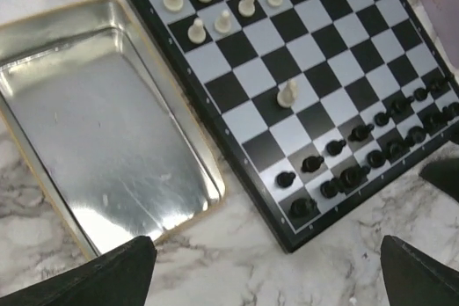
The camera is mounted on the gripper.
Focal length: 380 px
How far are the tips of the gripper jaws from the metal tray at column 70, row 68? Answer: roughly 284mm
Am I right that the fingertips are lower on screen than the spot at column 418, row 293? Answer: no
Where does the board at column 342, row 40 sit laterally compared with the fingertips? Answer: right 70mm
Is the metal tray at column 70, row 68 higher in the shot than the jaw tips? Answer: yes
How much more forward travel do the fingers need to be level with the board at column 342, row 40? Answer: roughly 303mm
